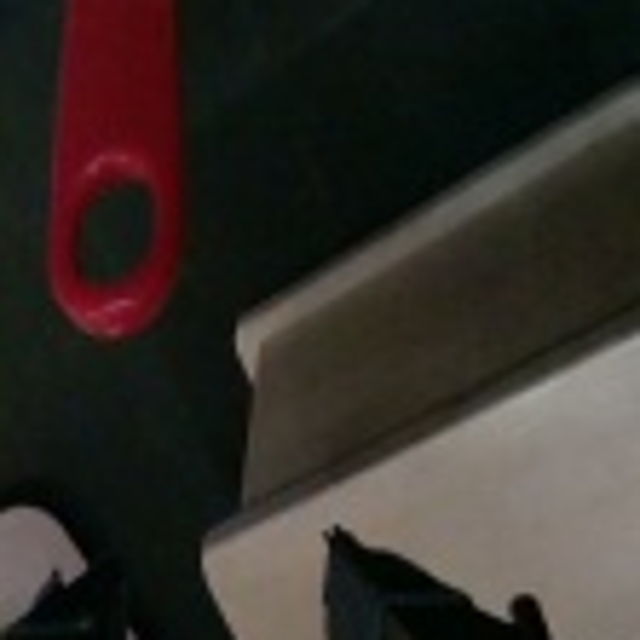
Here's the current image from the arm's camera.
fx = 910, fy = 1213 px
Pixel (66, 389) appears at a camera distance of 36.3 centimeters.
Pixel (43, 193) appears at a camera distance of 33.7 centimeters.
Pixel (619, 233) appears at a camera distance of 27.3 centimeters.
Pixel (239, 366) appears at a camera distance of 36.0 centimeters.
